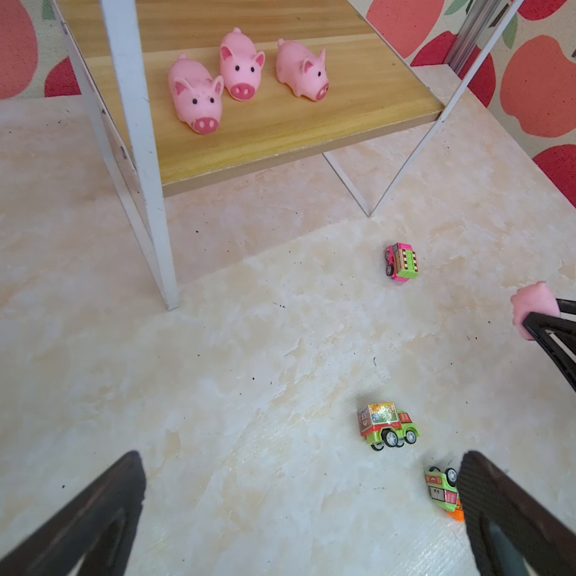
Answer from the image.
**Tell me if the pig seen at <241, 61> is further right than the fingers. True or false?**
False.

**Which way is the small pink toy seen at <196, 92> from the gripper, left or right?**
The answer is left.

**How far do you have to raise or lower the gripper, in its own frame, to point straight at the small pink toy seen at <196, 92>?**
It's 0.096 meters up.

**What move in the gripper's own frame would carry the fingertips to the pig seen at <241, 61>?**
You'd move 0.041 meters left, 0.116 meters up and 0.212 meters forward.

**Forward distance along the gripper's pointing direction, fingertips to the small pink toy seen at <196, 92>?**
0.174 meters more.

